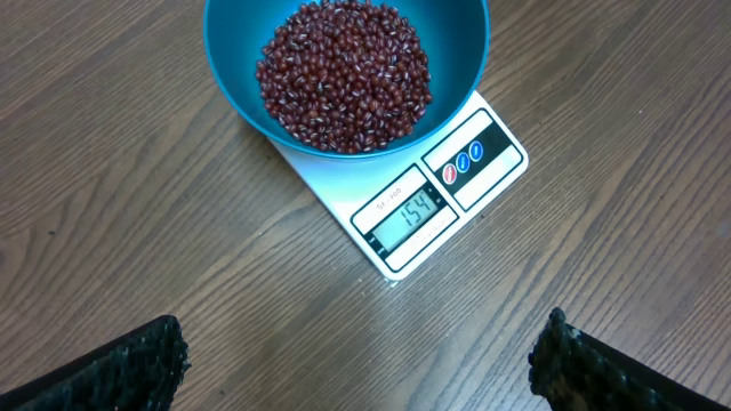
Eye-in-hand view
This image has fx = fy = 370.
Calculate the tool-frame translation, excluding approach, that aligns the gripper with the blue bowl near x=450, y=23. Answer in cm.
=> right 5.8, up 7.4
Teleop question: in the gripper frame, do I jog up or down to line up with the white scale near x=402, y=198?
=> down
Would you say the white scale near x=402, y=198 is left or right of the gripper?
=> right
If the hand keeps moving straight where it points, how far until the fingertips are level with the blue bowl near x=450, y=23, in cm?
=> 21.4
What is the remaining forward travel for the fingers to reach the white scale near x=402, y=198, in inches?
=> 7.4
